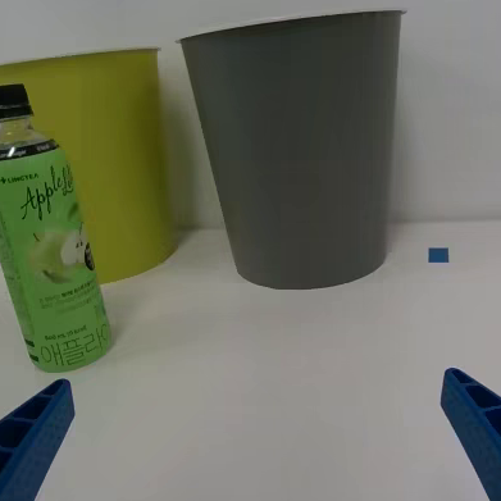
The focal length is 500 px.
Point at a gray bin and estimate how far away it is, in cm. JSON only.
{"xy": [299, 144], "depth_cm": 41.3}
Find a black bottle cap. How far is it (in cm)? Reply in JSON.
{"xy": [13, 101], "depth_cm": 32.9}
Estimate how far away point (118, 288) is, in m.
0.523
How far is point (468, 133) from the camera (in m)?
0.557
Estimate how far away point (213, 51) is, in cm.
39.8
